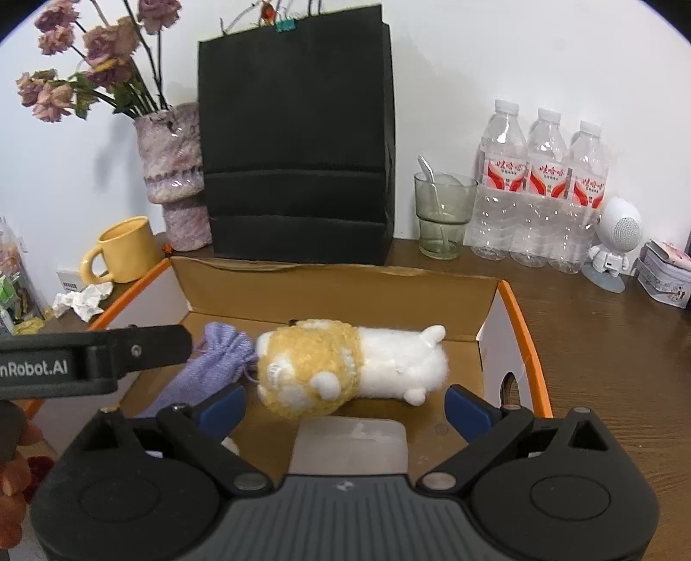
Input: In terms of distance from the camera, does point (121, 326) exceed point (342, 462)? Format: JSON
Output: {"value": true}
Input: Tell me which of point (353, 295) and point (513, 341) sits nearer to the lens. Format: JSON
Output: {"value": "point (513, 341)"}
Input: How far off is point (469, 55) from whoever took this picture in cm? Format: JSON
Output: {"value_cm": 30.6}
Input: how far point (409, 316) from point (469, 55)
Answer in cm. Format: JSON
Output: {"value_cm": 36.7}
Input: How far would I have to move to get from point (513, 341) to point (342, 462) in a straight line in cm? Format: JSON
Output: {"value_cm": 14.1}
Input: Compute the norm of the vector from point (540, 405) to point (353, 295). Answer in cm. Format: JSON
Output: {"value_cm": 18.2}
